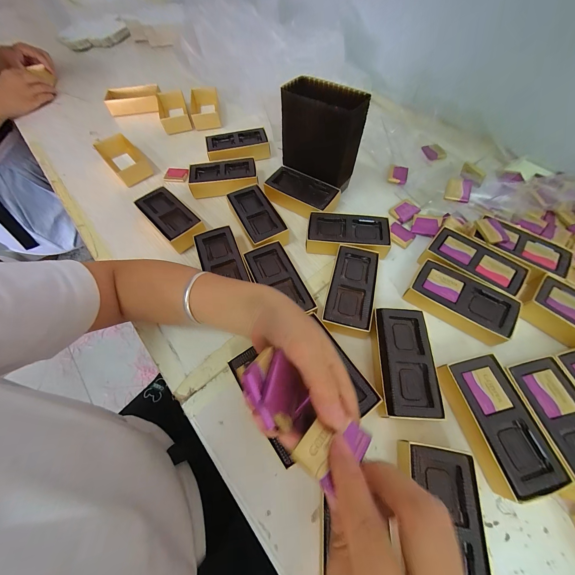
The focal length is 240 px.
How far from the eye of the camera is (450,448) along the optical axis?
0.22m

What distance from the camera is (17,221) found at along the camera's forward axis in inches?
25.54

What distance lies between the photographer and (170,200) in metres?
0.39

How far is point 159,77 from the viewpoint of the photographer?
0.73 m

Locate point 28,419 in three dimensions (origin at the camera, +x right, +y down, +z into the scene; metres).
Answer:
(-0.184, 0.094, 0.172)

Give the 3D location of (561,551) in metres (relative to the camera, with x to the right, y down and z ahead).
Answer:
(0.236, 0.227, 0.208)

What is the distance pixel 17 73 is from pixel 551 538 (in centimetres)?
120.4

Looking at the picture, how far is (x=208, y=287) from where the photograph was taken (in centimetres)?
24.6

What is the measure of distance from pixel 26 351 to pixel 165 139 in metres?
0.50

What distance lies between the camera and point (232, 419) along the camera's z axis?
0.26 meters

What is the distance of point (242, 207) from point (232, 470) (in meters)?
0.33

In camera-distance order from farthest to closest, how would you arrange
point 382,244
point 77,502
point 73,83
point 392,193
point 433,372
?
point 73,83 > point 392,193 > point 382,244 > point 433,372 > point 77,502

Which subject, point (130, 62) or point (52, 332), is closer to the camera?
point (52, 332)

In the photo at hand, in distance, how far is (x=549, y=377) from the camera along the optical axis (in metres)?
0.24

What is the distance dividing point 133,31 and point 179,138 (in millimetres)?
624

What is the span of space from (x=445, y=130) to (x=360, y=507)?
1.965 ft

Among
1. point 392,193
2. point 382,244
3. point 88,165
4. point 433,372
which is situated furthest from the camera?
point 88,165

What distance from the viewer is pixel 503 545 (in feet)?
0.69

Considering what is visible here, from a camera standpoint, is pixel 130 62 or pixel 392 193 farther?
pixel 130 62

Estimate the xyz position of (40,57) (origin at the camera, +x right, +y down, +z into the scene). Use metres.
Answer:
(-0.658, -0.614, 0.645)

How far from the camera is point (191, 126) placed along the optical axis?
0.53m

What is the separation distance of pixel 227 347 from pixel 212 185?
0.891 ft
